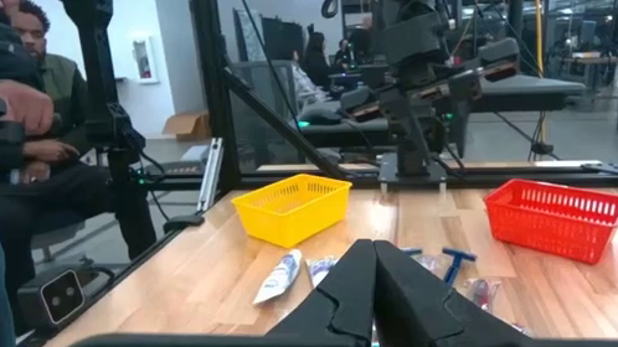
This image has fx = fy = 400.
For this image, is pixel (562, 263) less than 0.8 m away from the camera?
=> yep
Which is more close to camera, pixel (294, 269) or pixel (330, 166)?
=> pixel (294, 269)
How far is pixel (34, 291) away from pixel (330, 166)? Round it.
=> 0.50 m
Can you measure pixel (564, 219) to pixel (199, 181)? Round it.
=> 0.65 m
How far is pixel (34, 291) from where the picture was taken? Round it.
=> 0.40 m
